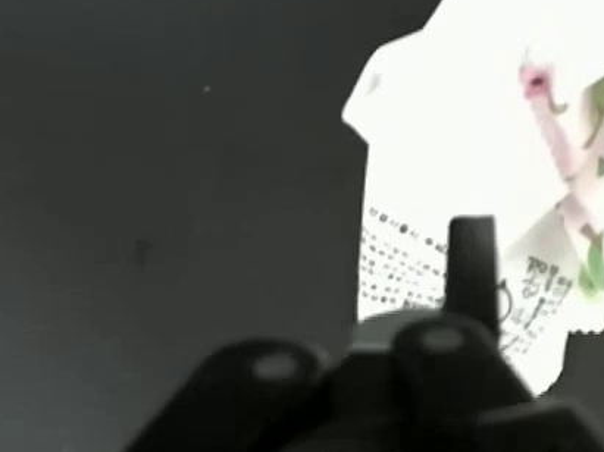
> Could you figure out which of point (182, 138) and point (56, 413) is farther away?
point (56, 413)
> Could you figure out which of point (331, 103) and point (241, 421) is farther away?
point (331, 103)
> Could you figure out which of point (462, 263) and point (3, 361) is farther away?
point (3, 361)
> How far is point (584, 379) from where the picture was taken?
28.6 cm
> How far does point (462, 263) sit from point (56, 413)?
22.6 cm
